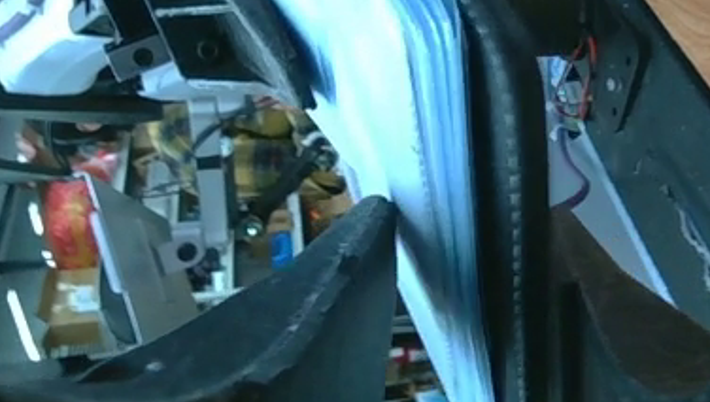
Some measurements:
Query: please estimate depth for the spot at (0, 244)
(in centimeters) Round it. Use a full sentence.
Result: In camera coordinates, the spot at (0, 244) has a depth of 503 centimetres.
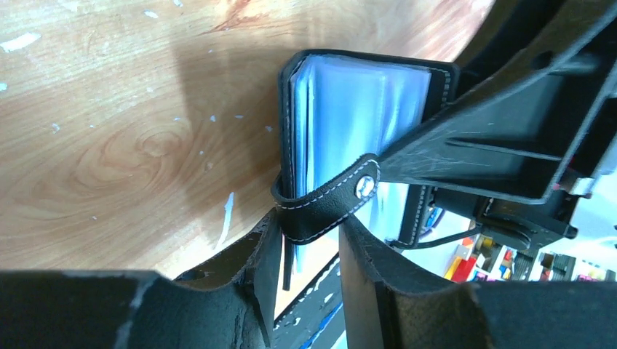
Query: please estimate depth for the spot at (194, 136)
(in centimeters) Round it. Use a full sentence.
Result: In camera coordinates, the spot at (194, 136) has a depth of 14 centimetres.
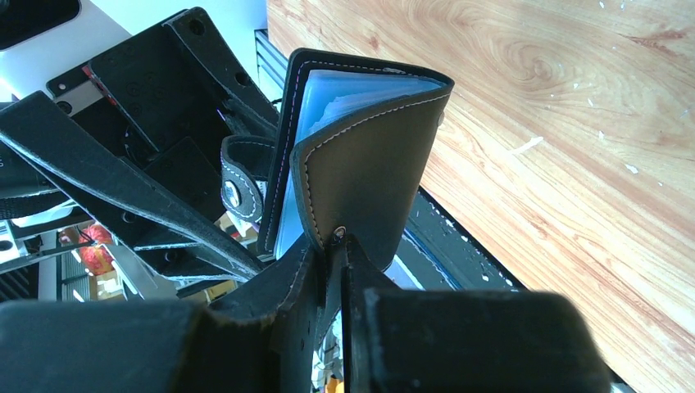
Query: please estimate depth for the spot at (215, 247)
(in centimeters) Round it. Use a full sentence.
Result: In camera coordinates, the spot at (215, 247) has a depth of 14 centimetres.
